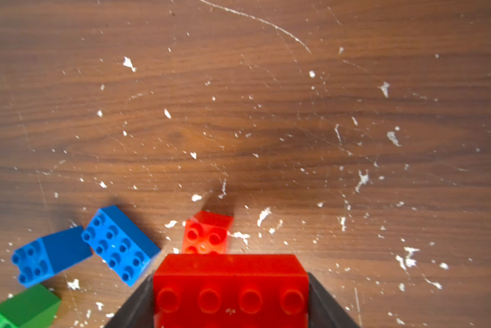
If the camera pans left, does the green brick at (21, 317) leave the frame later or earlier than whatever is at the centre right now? later
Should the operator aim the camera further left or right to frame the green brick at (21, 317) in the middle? left
